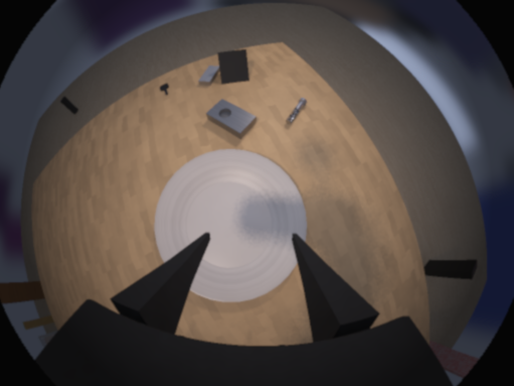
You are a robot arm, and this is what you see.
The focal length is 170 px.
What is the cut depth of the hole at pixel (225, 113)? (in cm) 1.0 centimeters
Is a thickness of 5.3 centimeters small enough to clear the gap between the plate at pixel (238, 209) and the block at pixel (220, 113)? No
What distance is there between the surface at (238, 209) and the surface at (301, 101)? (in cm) 25.9 centimeters
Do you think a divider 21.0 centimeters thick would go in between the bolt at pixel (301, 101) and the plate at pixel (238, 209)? No
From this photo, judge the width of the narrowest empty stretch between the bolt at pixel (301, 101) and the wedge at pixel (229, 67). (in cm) 13.0 centimeters
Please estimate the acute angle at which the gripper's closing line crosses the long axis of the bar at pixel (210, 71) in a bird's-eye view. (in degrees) 77 deg
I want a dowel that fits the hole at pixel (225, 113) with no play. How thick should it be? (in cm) 2.4 centimeters
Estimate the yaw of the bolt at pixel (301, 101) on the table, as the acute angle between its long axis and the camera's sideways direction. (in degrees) 58 deg
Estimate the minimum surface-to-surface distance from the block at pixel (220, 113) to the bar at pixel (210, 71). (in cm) 8.0 centimeters
